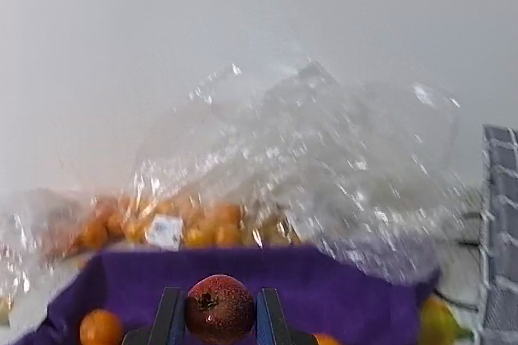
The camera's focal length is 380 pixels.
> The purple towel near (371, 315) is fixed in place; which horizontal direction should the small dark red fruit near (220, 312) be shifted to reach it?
right
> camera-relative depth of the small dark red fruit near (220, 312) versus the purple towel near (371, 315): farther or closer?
closer
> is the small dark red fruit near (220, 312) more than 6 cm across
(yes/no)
no
